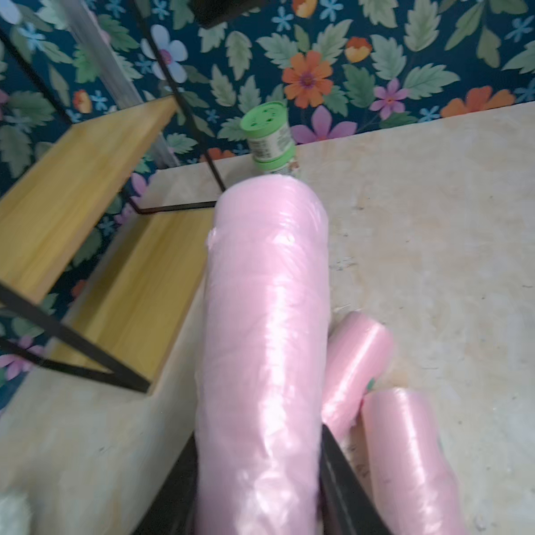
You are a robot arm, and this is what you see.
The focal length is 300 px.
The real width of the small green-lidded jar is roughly 0.06 meters.
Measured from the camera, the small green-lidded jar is 0.42 meters away.
